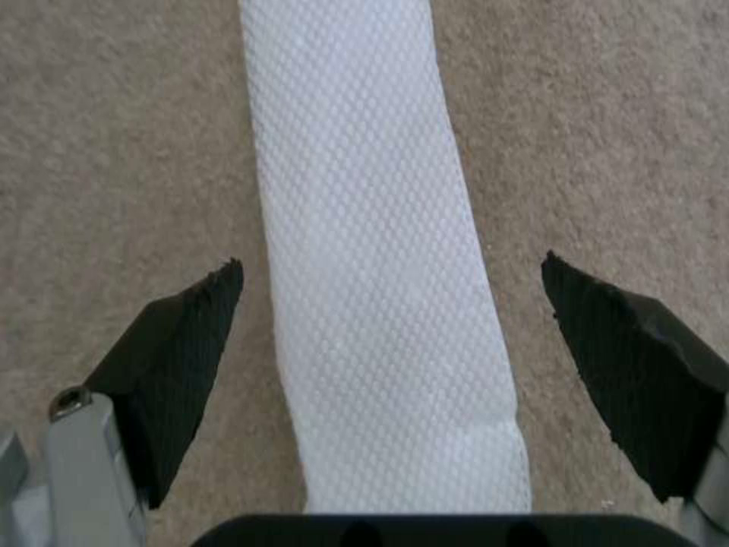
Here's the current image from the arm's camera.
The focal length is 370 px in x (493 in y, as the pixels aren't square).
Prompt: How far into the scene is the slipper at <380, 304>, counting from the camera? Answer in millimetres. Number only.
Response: 167

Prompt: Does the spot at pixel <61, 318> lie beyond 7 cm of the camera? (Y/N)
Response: Y

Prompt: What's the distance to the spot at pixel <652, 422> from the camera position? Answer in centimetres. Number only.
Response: 8.2

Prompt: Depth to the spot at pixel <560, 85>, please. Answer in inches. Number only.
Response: 7.9

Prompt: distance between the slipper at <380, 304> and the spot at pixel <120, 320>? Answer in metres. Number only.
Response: 0.117

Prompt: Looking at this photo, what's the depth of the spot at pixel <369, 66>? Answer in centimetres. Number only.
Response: 17.2

